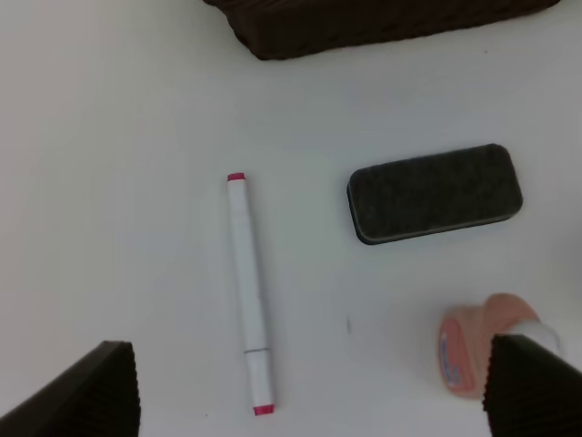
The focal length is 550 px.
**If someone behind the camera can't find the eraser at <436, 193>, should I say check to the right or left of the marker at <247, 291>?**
right

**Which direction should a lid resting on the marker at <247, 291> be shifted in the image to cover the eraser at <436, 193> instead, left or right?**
right

